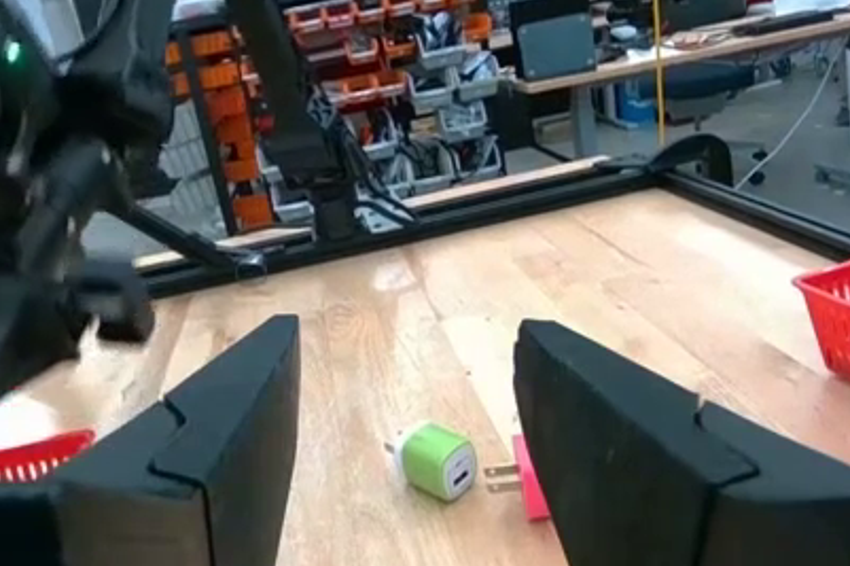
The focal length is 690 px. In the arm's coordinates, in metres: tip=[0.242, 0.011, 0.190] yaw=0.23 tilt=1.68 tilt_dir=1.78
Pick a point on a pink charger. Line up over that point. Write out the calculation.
Pink charger: pixel (511, 478)
Where the gripper would land: below the picture
Gap right in the picture ≈ 0.040 m
Gap up in the picture ≈ 0.218 m
Picture right, in the arm's axes = (cos(yaw), sin(yaw)) = (cos(0.23), sin(0.23)) = (0.974, 0.228)
Picture up, in the arm's axes = (-sin(yaw), cos(yaw)) = (-0.228, 0.974)
Move = gap right · picture right + gap up · picture up = 0.040 · (0.974, 0.228) + 0.218 · (-0.228, 0.974) = (-0.011, 0.221) m
Target = tip + move = (0.242, 0.011) + (-0.011, 0.221) = (0.231, 0.232) m
Length of the move = √((-0.011)² + 0.221²) = 0.221 m
Lined up before moving (within 0.02 m)? 0.221 ≥ 0.02, so no
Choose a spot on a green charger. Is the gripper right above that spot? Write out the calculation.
Green charger: pixel (431, 452)
Where the gripper would land: below the picture
Gap right in the picture ≈ 0.001 m
Gap up in the picture ≈ 0.219 m
Picture right, in the arm's axes = (cos(yaw), sin(yaw)) = (cos(0.23), sin(0.23)) = (0.974, 0.228)
Picture up, in the arm's axes = (-sin(yaw), cos(yaw)) = (-0.228, 0.974)
Move = gap right · picture right + gap up · picture up = 0.001 · (0.974, 0.228) + 0.219 · (-0.228, 0.974) = (-0.049, 0.214) m
Target = tip + move = (0.242, 0.011) + (-0.049, 0.214) = (0.193, 0.225) m
Length of the move = √((-0.049)² + 0.214²) = 0.220 m
Lined up (within 0.02 m)? 0.220 ≥ 0.02, so no
